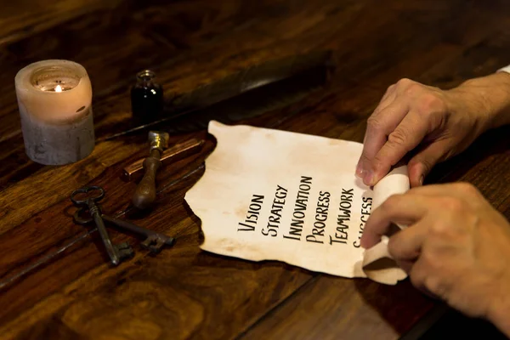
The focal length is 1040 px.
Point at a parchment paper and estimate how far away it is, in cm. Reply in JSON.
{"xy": [292, 202], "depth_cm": 99.4}
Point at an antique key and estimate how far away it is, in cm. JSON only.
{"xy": [149, 235], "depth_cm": 95.0}
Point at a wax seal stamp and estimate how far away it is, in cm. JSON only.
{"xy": [150, 171], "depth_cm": 101.5}
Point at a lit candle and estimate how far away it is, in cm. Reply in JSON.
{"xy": [55, 111], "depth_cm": 99.9}
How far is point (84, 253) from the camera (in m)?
0.940
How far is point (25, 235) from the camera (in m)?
0.957
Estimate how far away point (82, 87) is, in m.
1.007
